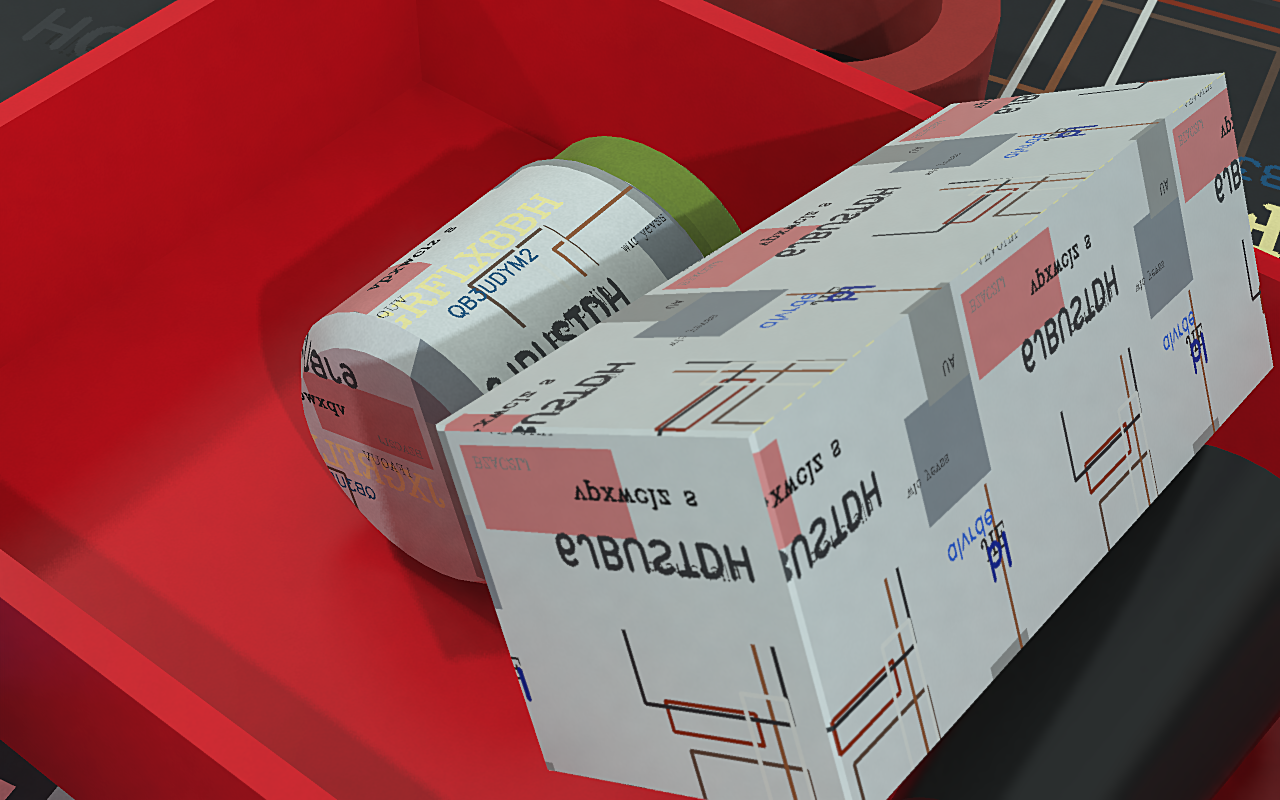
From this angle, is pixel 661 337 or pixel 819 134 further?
pixel 819 134

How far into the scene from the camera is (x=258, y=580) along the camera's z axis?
0.460m

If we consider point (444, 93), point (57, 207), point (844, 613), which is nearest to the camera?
point (844, 613)

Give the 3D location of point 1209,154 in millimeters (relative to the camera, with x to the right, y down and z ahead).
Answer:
(128, -55, 411)

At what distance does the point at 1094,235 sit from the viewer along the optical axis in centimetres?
36.8

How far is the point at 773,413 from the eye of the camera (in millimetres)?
287

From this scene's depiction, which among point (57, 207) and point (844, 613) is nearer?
point (844, 613)

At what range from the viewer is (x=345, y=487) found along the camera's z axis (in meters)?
0.460

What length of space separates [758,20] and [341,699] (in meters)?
0.293

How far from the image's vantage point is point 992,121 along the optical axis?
1.420 ft

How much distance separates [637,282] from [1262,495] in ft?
0.490

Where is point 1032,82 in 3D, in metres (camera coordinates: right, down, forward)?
(0.133, -0.108, 0.621)

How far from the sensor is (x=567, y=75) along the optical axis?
56.0cm

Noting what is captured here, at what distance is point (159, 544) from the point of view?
0.467 metres

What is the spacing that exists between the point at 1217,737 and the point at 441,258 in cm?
20.2

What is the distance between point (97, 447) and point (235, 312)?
0.061m

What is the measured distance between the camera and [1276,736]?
1.429 ft

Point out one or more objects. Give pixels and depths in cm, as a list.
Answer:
- box (865, 444): 30.5 cm
